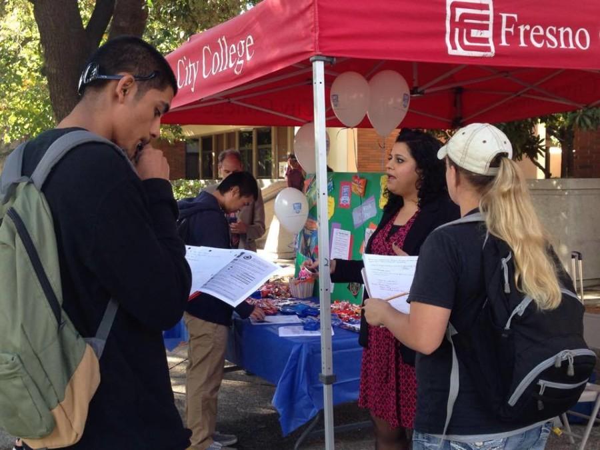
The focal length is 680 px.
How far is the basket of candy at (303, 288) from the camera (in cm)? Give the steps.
Endpoints: (289, 288), (314, 288)
Real span ~ 18.2 cm
Apparent span = 314 - 289 = 25 px
Depth = focal length * real span / apparent span = 680 * 18.2 / 25 = 495.0 cm
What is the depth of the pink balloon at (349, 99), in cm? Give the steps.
Endpoints: (349, 71), (349, 127)
Real span ~ 38.4 cm
Apparent span = 127 - 71 = 56 px
Depth = focal length * real span / apparent span = 680 * 38.4 / 56 = 466.3 cm
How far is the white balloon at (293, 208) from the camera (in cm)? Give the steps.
Endpoints: (291, 187), (291, 233)
Real span ~ 33.7 cm
Apparent span = 233 - 187 = 46 px
Depth = focal length * real span / apparent span = 680 * 33.7 / 46 = 498.2 cm
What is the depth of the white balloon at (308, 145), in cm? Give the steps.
Endpoints: (311, 122), (311, 174)
Real span ~ 39.9 cm
Apparent span = 174 - 122 = 52 px
Depth = focal length * real span / apparent span = 680 * 39.9 / 52 = 521.8 cm
